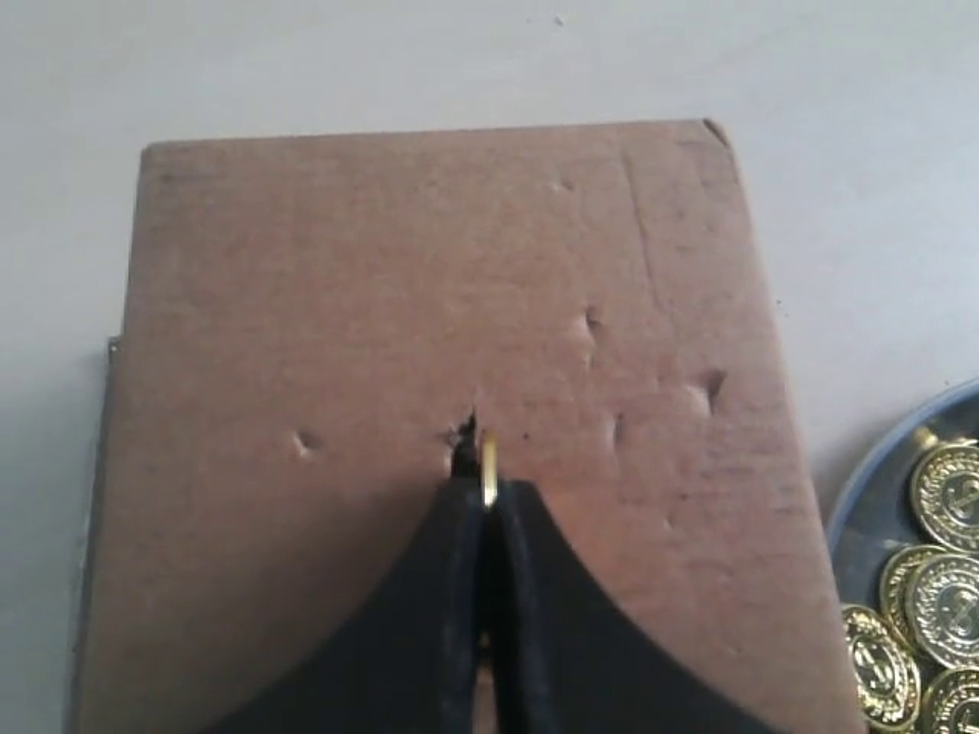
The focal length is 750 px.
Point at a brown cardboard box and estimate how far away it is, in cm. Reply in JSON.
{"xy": [308, 306], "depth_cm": 15.8}
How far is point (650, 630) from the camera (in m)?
0.14
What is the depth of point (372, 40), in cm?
32.0
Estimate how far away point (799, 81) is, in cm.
31.5
